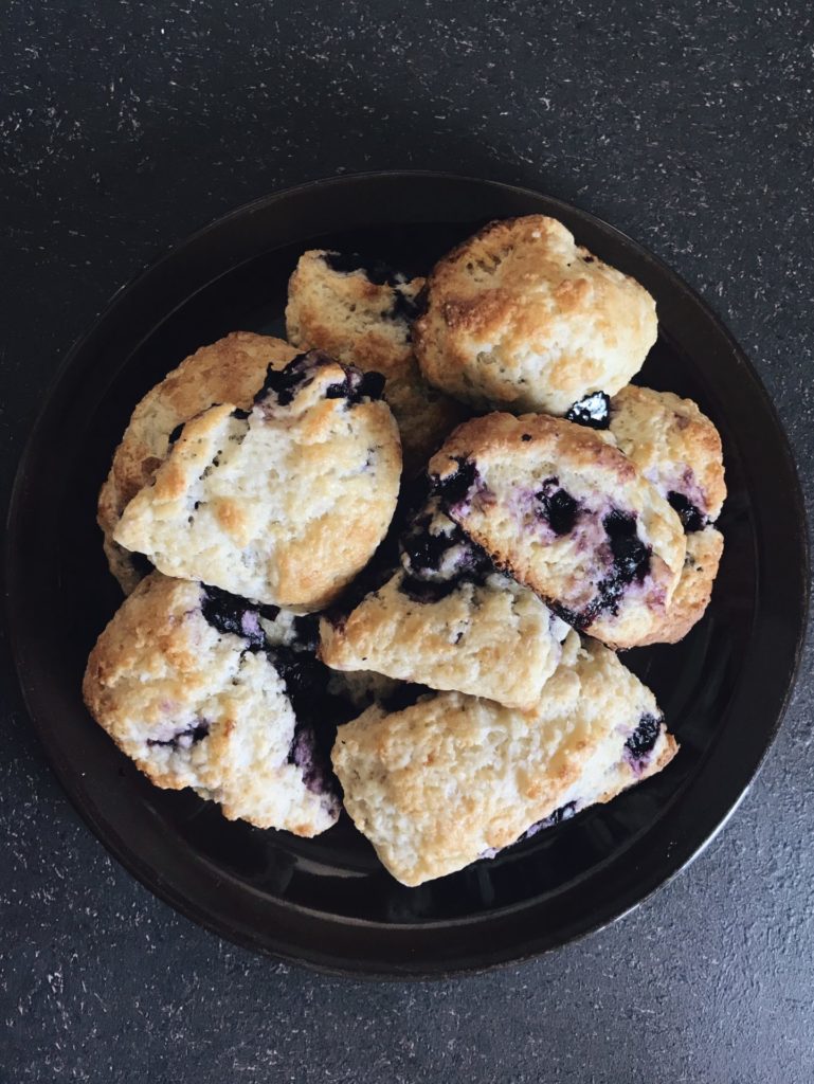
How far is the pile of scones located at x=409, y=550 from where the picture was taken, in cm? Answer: 42.5
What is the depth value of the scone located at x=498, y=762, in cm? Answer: 43.1
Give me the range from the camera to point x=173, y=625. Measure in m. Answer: 0.425
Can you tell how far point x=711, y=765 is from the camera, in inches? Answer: 18.7
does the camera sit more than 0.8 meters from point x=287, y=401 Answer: No
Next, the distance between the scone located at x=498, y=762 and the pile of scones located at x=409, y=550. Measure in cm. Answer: 7.0
